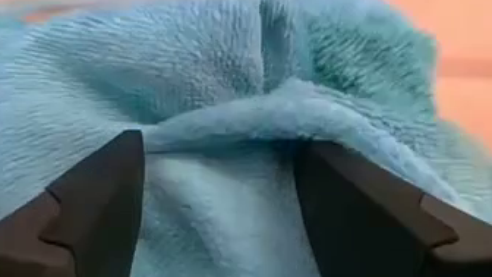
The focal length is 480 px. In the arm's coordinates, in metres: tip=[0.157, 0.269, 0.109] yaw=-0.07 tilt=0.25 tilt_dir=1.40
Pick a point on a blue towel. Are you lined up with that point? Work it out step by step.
Blue towel: pixel (239, 71)
Going straight down, the gripper lands at: (224, 153)
Error right in the picture ≈ 0.005 m
Error up in the picture ≈ 0.018 m
Picture right, in the arm's axes = (cos(yaw), sin(yaw)) = (cos(-0.07), sin(-0.07)) = (0.998, -0.070)
Picture up, in the arm's axes = (-sin(yaw), cos(yaw)) = (0.070, 0.998)
Move = error right · picture right + error up · picture up = 0.005 · (0.998, -0.070) + 0.018 · (0.070, 0.998) = (0.006, 0.018) m
New position = tip + move = (0.157, 0.269) + (0.006, 0.018) = (0.163, 0.287) m
Length of the move = √(0.006² + 0.018²) = 0.019 m
Lined up (within 0.02 m)? 0.019 < 0.02, so yes
